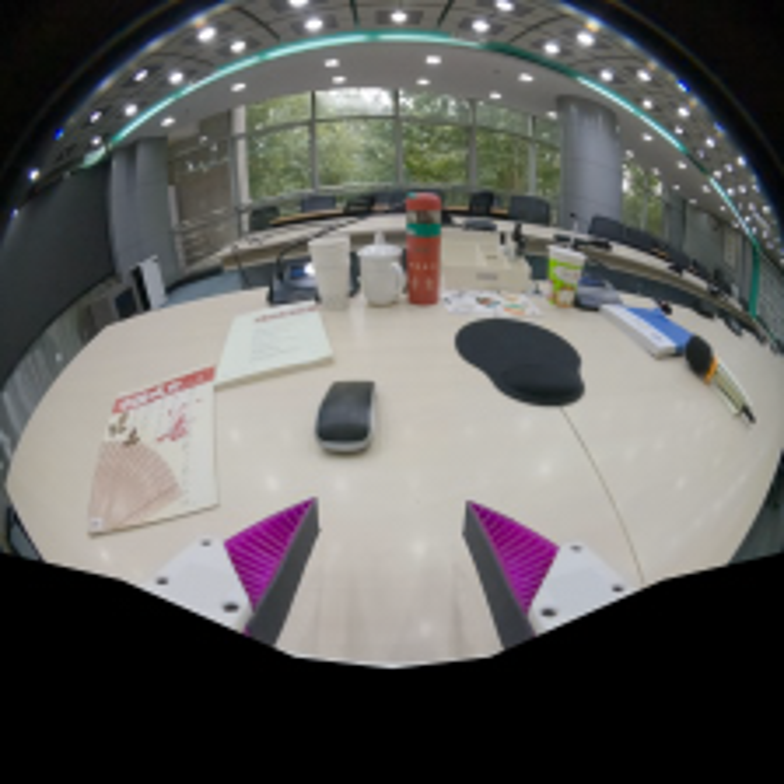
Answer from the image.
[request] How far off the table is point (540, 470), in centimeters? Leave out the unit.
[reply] 0.0
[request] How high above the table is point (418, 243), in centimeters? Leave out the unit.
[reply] 12.7
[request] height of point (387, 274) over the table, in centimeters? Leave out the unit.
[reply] 7.1
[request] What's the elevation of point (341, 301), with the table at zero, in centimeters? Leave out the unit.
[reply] 1.8
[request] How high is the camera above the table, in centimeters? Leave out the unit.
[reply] 23.1
